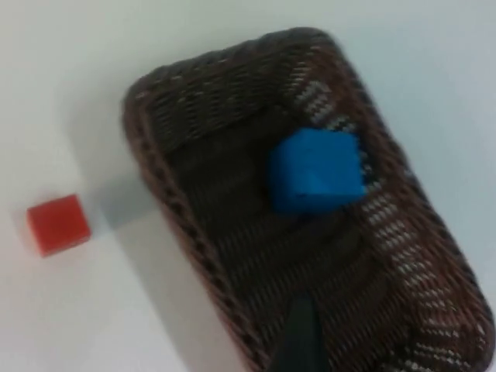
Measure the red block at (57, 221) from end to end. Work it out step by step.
Real size ≈ 3.0 cm
Opposite edges: (50, 202), (67, 247)
Size in the image = √((67 - 50)² + (247 - 202)²) = 48 px
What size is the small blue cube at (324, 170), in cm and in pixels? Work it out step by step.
Real size ≈ 6.7 cm
Opposite edges: (269, 170), (359, 170)
Size in the image = 359 - 269 = 90 px
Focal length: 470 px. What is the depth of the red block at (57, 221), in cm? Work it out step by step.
Depth = focal length × real size / size in the image = 470 × 3.0 / 48 = 29.4 cm
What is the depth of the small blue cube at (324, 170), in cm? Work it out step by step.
Depth = focal length × real size / size in the image = 470 × 6.7 / 90 = 35.0 cm
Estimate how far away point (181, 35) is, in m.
0.40
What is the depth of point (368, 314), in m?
0.38
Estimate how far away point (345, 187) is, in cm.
33.5
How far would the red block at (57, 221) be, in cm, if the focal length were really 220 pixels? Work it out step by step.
Depth = focal length × real size / size in the image = 220 × 3.0 / 48 = 13.8 cm
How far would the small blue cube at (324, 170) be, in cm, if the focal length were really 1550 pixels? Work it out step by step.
Depth = focal length × real size / size in the image = 1550 × 6.7 / 90 = 115.4 cm
